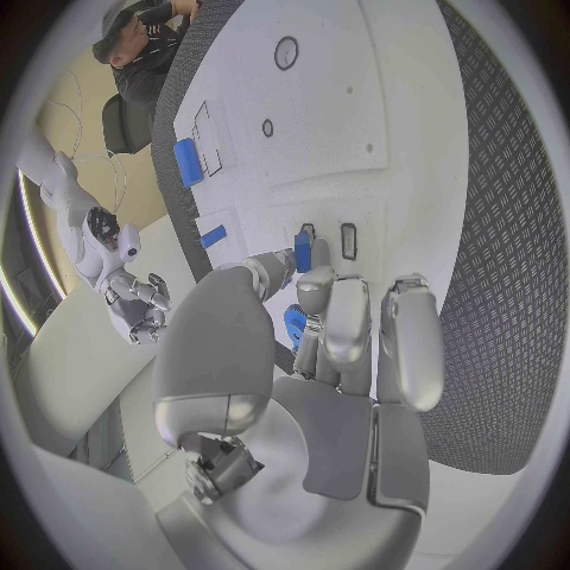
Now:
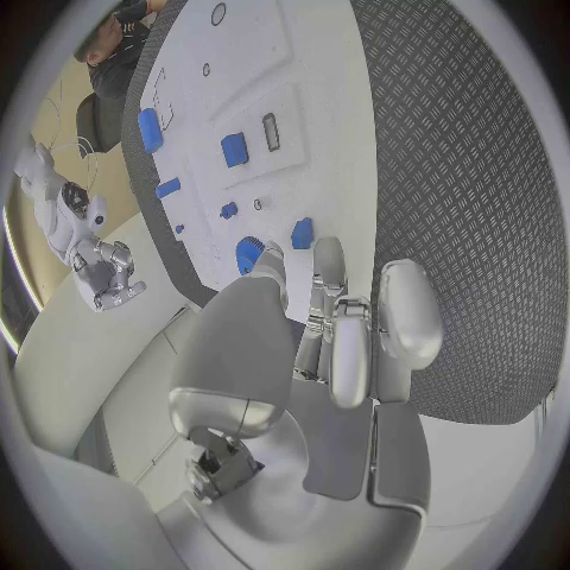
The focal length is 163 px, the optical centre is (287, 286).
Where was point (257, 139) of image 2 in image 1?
[330, 239]
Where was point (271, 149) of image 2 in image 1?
[345, 256]
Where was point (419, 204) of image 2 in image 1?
[465, 333]
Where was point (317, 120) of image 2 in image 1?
[400, 248]
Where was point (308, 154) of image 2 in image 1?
[382, 274]
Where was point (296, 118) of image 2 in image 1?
[380, 241]
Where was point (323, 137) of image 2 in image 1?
[401, 265]
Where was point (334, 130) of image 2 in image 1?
[413, 263]
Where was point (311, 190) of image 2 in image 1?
[377, 301]
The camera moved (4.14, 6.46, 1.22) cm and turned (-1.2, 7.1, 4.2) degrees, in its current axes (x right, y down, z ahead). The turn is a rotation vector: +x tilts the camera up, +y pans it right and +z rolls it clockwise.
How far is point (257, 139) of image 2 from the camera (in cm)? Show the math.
Same point in image 1: (330, 239)
Lens distortion: too large to triangulate
Depth ≈ 11.4 cm
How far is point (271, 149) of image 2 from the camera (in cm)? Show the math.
Same point in image 1: (345, 256)
Lens distortion: too large to triangulate
Depth ≈ 11.2 cm
